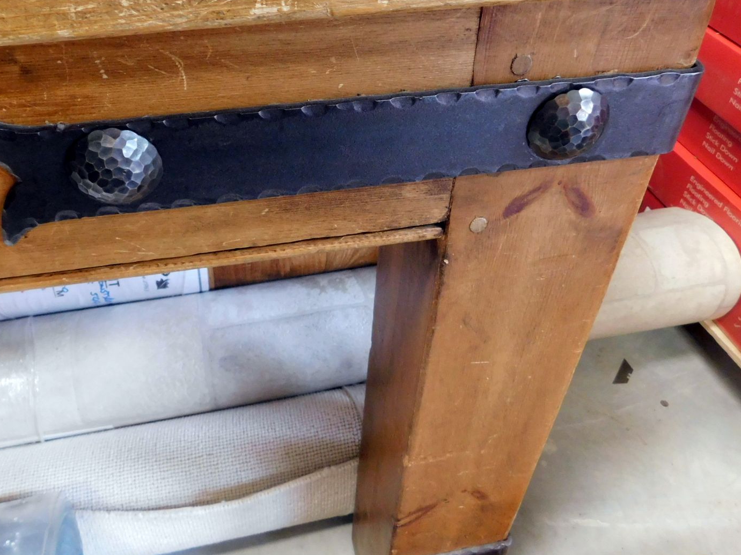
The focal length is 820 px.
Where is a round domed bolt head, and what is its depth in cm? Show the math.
Pixel: (116, 165)
Edges: (69, 160), (161, 170)
Size in the image = sqrt((161 - 69)^2 + (170 - 160)^2) = 93 px
True size ≈ 3.7 cm
Depth = focal length * true size / size in the image = 820 * 3.7 / 93 = 32.6 cm
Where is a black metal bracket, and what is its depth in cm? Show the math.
Pixel: (334, 143)
Edges: (4, 169), (689, 102)
Size in the image = sqrt((689 - 4)^2 + (169 - 102)^2) = 688 px
True size ≈ 29.1 cm
Depth = focal length * true size / size in the image = 820 * 29.1 / 688 = 34.7 cm
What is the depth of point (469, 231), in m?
0.411
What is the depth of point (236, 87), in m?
0.331
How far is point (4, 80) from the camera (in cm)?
31.3
